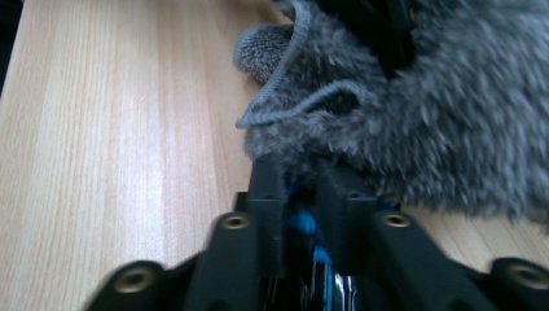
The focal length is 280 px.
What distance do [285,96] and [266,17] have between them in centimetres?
11.5

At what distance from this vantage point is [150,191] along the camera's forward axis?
13.9cm

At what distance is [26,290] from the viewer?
0.383 ft

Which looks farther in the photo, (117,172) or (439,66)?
(117,172)

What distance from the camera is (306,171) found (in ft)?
0.318

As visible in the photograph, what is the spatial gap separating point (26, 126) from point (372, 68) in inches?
6.78

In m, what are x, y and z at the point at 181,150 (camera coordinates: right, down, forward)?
(-0.049, -0.002, 0.150)

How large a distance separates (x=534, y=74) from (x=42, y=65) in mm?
227

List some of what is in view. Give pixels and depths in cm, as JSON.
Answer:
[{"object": "loose hem", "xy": [285, 103], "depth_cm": 11.1}]

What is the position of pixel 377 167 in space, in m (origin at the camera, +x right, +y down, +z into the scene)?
(0.031, 0.004, 0.084)

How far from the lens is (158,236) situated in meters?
0.131

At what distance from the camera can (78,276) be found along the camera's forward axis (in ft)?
0.395

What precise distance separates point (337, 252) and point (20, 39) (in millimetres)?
219

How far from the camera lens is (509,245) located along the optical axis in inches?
5.67

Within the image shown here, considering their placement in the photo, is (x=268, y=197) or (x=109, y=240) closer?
(x=268, y=197)

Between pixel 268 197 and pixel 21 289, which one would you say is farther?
pixel 21 289

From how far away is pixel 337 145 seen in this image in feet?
0.290

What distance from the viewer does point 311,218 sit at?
0.095 meters
